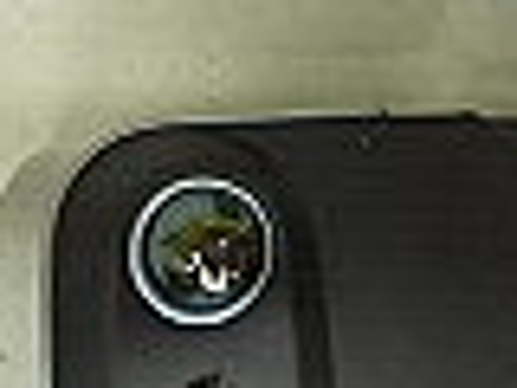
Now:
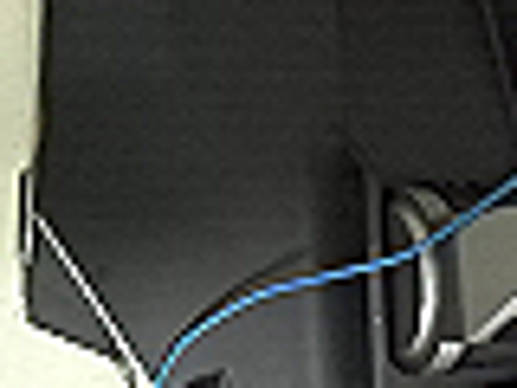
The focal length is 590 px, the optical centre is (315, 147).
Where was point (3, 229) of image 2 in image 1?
out of view
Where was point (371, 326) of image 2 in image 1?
out of view
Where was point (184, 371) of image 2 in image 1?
out of view
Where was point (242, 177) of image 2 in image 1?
out of view
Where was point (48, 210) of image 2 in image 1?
out of view
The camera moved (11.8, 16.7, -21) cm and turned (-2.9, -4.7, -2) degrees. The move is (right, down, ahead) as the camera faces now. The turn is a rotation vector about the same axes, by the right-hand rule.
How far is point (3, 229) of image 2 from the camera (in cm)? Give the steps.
Match in image 1: out of view, so can't triangulate
Depth by eye ≈ 64.6 cm
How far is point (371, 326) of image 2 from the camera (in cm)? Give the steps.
Match in image 1: out of view, so can't triangulate
Depth by eye ≈ 38.8 cm
